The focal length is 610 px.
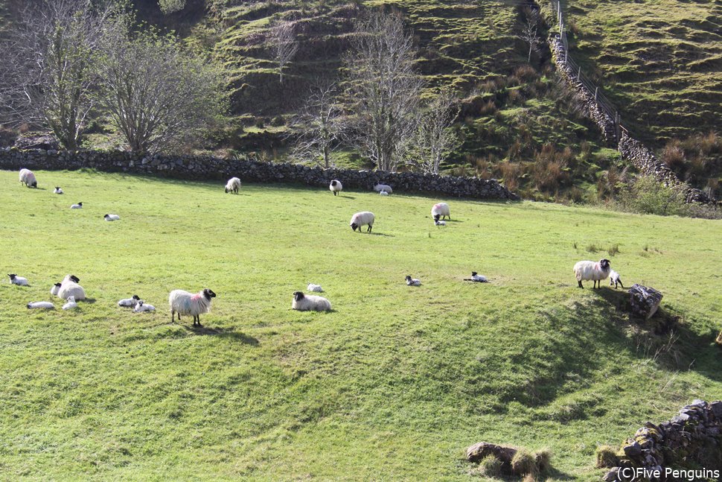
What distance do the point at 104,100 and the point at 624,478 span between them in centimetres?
4292

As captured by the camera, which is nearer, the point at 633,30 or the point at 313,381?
the point at 313,381

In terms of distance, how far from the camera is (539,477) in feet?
36.7

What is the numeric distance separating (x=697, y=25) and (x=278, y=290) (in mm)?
80183

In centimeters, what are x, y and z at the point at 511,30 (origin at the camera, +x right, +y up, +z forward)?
(1941, 2703, 7819)

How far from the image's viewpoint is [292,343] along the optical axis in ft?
47.7

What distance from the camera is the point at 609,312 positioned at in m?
17.9

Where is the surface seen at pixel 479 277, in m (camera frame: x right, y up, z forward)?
(3.80, -1.17, 19.44)

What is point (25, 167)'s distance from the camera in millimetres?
38906

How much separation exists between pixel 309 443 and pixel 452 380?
13.6 ft

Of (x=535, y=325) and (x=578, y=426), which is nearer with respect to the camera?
(x=578, y=426)

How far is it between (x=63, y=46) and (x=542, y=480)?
44943 mm

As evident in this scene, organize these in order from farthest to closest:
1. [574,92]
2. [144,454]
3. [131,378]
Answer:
1. [574,92]
2. [131,378]
3. [144,454]

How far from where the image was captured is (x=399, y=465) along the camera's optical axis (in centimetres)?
1130

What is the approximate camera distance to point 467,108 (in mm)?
64750

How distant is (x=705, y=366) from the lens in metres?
16.5

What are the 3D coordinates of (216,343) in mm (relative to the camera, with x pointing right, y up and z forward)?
(-3369, -2403, 14203)

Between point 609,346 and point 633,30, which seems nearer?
point 609,346

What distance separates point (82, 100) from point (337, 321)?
138 ft

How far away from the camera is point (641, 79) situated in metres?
68.7

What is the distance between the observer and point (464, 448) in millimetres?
11977

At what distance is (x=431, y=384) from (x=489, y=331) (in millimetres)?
3091

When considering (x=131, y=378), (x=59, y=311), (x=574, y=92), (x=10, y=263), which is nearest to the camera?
(x=131, y=378)
